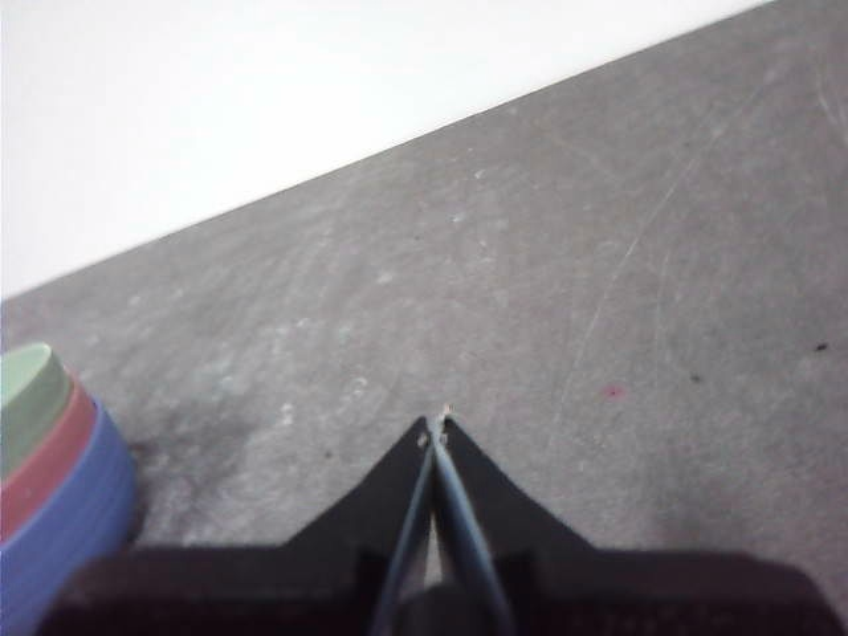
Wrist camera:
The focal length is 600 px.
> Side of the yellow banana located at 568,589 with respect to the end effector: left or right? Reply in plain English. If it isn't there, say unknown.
unknown
